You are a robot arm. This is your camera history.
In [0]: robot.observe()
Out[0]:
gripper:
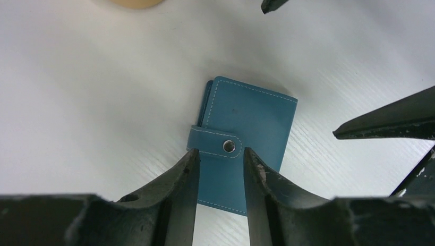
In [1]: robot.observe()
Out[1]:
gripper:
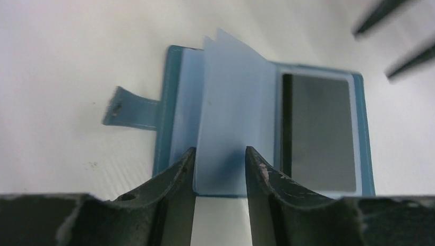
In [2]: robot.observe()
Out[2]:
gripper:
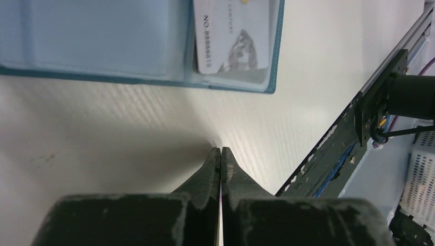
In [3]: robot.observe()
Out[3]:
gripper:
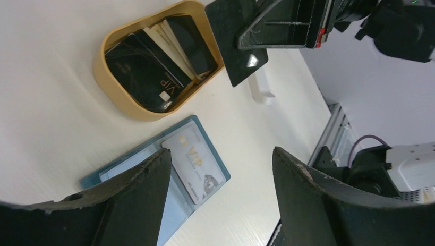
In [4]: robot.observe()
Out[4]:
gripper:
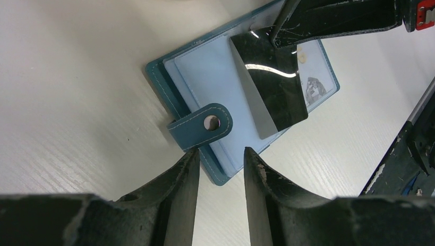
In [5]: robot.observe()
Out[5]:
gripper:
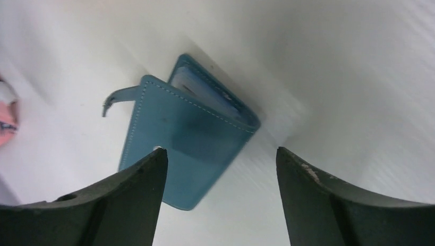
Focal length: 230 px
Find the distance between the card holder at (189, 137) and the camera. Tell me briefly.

Maybe 14.8 centimetres.

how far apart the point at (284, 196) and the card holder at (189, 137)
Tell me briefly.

~6.8 centimetres

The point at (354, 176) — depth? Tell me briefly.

Around 12.9 centimetres.

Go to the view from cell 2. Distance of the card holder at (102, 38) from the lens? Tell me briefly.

Close to 9.6 centimetres.

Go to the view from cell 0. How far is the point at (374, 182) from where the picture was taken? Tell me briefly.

I'd say 20.9 centimetres.

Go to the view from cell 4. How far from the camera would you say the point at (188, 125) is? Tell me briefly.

I'd say 14.3 centimetres.

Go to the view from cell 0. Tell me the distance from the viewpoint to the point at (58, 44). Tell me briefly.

Roughly 19.9 centimetres.

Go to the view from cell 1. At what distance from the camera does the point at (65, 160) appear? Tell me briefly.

That's 14.7 centimetres.

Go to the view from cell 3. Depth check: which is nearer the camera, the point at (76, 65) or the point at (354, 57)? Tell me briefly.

Going with the point at (76, 65).

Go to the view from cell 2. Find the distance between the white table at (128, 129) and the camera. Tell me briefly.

Depth: 11.2 centimetres.

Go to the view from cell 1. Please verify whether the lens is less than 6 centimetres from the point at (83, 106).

No.

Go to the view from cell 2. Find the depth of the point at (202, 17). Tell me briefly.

The point at (202, 17) sits about 11.6 centimetres away.

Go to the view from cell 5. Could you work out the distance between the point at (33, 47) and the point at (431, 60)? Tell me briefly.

Just about 36.6 centimetres.

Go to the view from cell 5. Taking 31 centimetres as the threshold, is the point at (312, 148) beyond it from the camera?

No.

